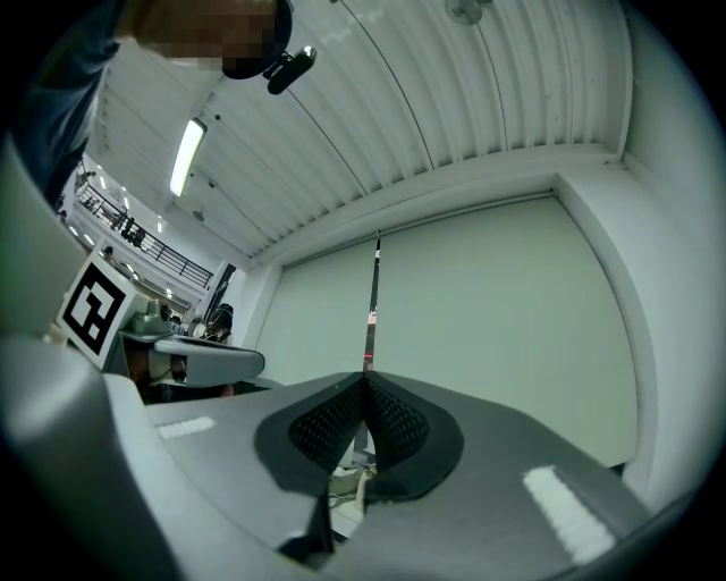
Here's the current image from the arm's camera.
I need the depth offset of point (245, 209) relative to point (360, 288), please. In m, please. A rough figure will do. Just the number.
0.4
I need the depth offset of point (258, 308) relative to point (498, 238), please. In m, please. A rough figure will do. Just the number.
1.1
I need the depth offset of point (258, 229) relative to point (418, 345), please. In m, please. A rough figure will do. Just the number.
1.2
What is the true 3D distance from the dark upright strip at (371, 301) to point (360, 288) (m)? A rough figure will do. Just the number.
0.2
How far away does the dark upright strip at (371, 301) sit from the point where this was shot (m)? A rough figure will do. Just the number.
1.4
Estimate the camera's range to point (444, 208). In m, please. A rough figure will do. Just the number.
1.3
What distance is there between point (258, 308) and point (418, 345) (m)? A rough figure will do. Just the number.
2.1
